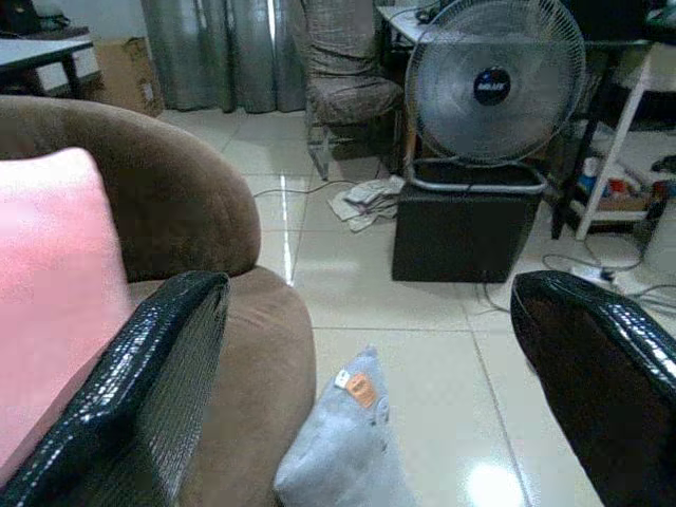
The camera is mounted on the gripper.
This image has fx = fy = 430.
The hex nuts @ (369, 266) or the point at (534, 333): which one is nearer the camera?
I don't see the hex nuts anywhere in the frame.
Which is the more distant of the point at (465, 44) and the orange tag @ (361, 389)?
the point at (465, 44)
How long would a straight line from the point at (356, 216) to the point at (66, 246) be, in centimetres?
141.2 cm
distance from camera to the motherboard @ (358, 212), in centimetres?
I don't see the motherboard anywhere in the frame.
